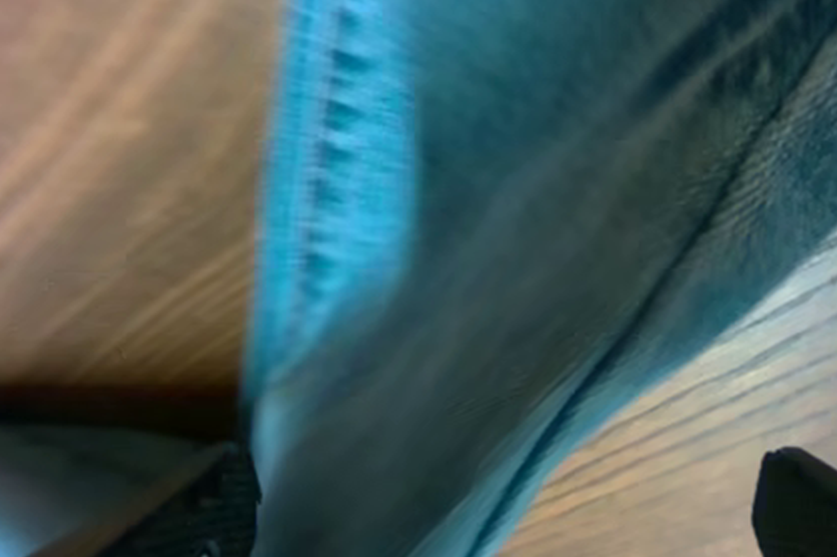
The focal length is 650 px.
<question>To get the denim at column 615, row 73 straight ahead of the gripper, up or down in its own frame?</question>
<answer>Shift up.</answer>
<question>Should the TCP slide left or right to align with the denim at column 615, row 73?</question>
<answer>right</answer>
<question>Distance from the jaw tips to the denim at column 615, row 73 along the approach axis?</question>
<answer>6.4 centimeters along the approach axis.</answer>
